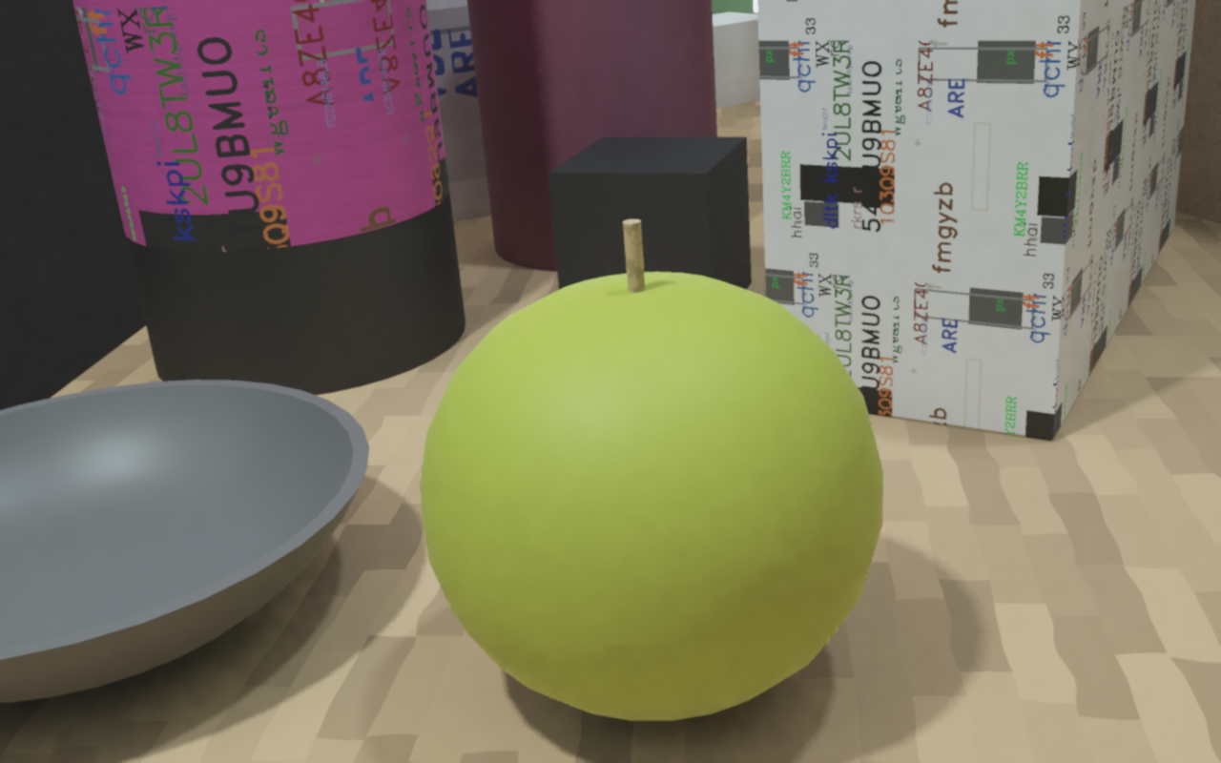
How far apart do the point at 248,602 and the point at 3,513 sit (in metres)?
0.087

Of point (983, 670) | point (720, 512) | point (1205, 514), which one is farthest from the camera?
point (1205, 514)

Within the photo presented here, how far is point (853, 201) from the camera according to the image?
27.6 cm

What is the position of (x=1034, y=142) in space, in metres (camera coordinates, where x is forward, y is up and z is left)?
(0.252, 0.047, -0.084)

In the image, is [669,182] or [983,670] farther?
[669,182]

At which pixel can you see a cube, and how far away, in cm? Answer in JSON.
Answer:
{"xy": [668, 200], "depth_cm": 33.9}

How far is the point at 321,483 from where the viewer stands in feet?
0.812

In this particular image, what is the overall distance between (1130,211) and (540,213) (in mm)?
176

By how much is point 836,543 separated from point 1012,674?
49 mm

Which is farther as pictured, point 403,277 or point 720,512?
point 403,277

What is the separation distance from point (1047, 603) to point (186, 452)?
6.89 inches

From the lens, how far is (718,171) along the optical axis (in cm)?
34.5

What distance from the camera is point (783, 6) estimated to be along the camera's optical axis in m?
0.267

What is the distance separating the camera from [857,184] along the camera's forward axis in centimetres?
27.4

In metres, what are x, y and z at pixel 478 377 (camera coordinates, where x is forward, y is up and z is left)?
(0.179, 0.001, 0.019)

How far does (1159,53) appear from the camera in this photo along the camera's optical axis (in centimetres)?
33.2

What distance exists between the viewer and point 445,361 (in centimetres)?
34.5

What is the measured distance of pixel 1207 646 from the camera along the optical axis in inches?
7.96
